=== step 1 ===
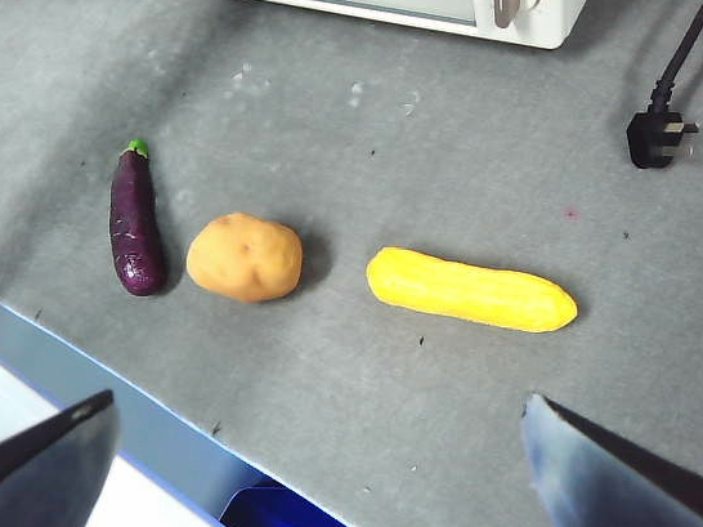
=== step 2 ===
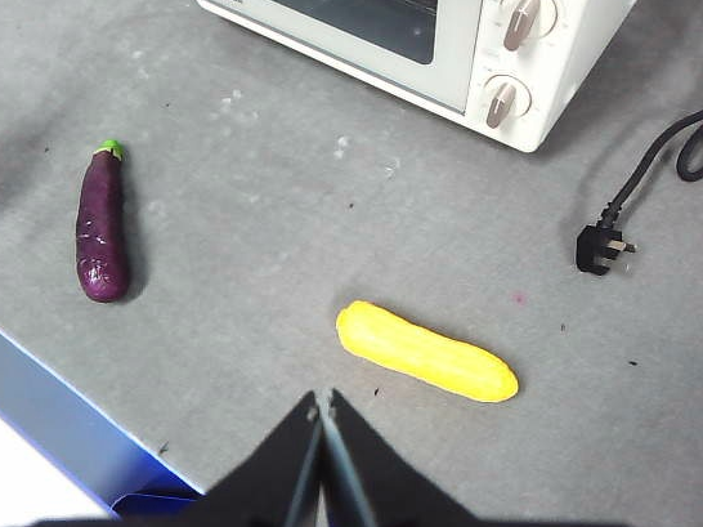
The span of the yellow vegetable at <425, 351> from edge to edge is 3.4 cm.
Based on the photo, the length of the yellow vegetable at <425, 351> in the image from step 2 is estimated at 13.5 cm.
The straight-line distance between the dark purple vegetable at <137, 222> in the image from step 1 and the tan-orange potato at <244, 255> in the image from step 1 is 12.7 cm.
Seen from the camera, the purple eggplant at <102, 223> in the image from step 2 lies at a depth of 47.1 cm.
